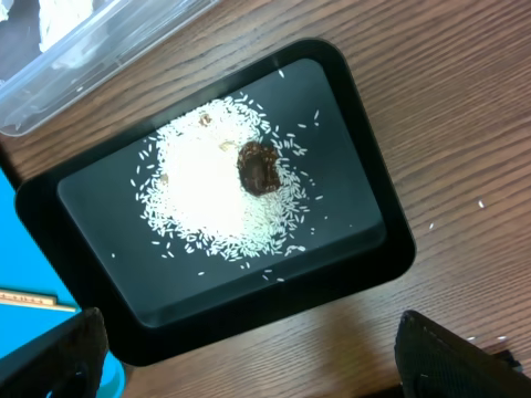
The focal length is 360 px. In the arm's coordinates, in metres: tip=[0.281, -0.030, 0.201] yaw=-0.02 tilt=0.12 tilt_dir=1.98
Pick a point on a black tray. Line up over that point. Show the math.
Black tray: at (172, 310)
Spot straight below the gripper: (263, 166)
Offset right in the picture ≈ -0.086 m
Offset up in the picture ≈ -0.148 m
Picture right, in the arm's axes = (cos(yaw), sin(yaw)) = (cos(-0.02), sin(-0.02)) = (1.000, -0.020)
Picture up, in the arm's axes = (-sin(yaw), cos(yaw)) = (0.020, 1.000)
Move = offset right * picture right + offset up * picture up = -0.086 * (1.000, -0.020) + (-0.148) * (0.020, 1.000) = (-0.089, -0.146) m
Goal = tip + move = (0.281, -0.030) + (-0.089, -0.146) = (0.192, -0.176) m
Distance to move = sqrt((-0.089)^2 + (-0.146)^2) = 0.171 m
Lined up to begin with (within 0.02 m)? 0.171 >= 0.02, so no
